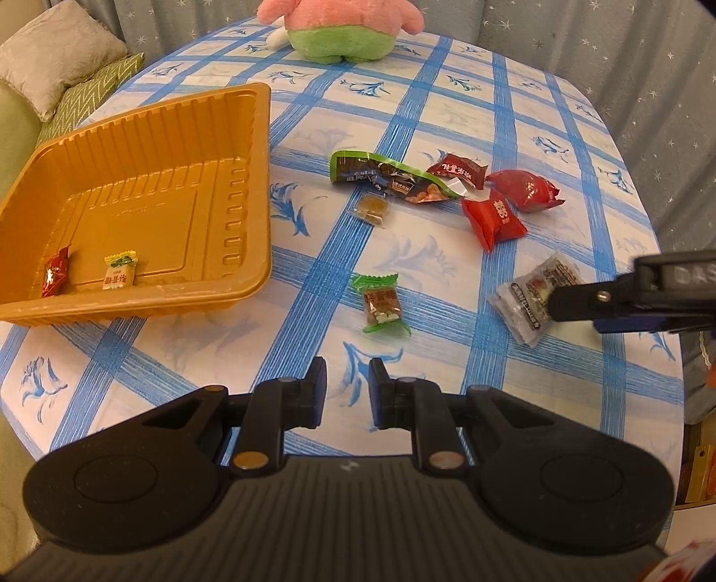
Sweeping across the picture rightward, which of the pink plush toy or the red candy located at 493,221 gets touched last?
Answer:
the red candy
In a selfie-style mirrored version of this photo, is the orange tray located at 170,180 on the right side?
Answer:
yes
If y grows downward from the top of the photo, does the pink plush toy have a smaller y than the long green packet located at 416,186?
Answer:
yes
Someone behind the camera has a finger on the red candy located at 493,221. Should I tell them to slide it left or right to reach the pink plush toy?
Answer:
left
If an ultrasonic sensor beside the lens pinged both, which echo would return first: the red candy located at 493,221 or the pink plush toy?
Answer:
the red candy
